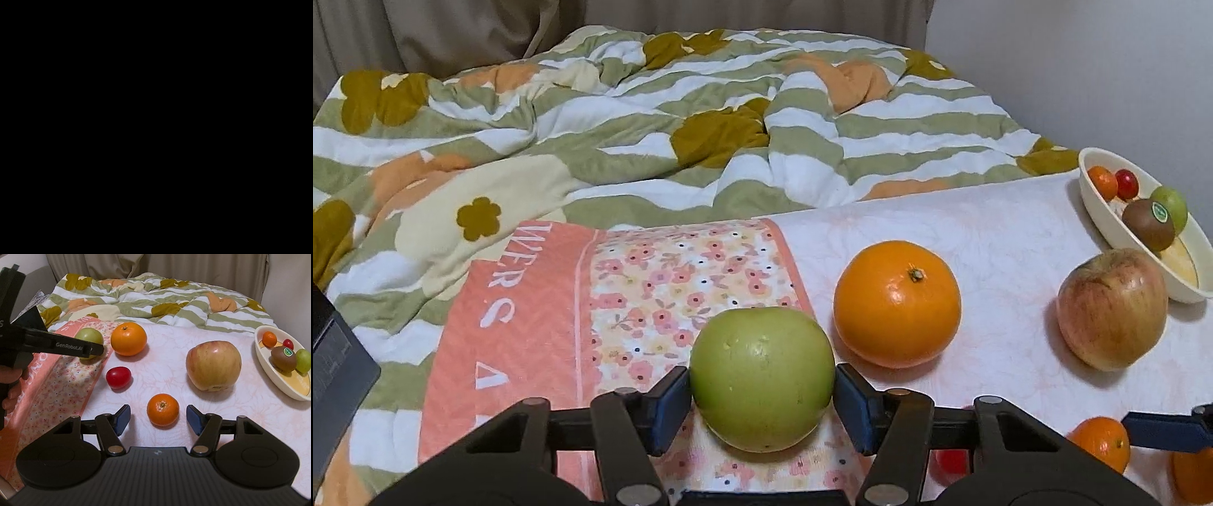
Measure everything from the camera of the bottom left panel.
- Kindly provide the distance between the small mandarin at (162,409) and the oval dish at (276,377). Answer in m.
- 0.186 metres
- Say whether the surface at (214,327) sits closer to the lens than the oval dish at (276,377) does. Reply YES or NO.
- NO
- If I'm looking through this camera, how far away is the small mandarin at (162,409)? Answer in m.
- 0.151 metres
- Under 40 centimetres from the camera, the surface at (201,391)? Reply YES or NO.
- YES
